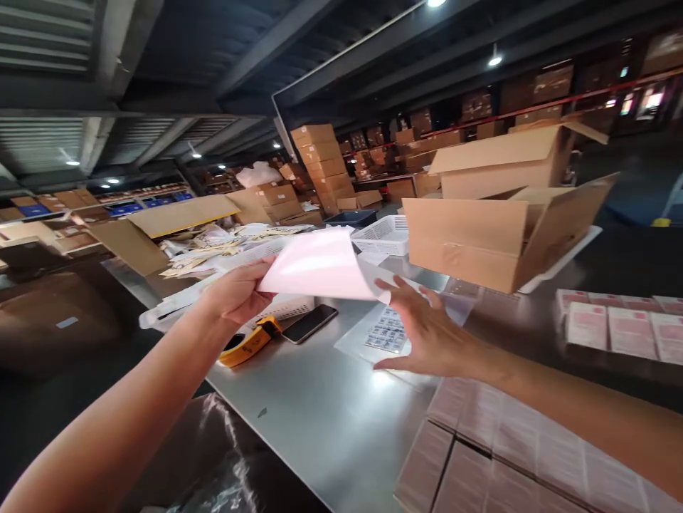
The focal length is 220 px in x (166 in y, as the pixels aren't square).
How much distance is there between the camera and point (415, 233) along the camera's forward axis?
0.54 meters

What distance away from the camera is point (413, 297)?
27.4cm

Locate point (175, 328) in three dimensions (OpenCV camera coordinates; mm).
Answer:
(-159, 92, 232)

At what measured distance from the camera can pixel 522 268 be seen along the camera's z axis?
388mm

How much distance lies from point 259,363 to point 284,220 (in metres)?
4.28

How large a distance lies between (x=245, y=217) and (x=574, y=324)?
90.64 inches

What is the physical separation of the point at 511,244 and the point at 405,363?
308 mm

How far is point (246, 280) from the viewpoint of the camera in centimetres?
25.4

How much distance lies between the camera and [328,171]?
14.073ft

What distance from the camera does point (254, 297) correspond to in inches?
10.84

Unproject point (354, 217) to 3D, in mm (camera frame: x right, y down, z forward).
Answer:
(144, -540, 2347)

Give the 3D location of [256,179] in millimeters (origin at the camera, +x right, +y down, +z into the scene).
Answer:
(-1746, -2111, 4748)

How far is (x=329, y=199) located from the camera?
459.8 cm

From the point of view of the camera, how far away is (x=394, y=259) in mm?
966

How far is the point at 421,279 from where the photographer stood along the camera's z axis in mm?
976
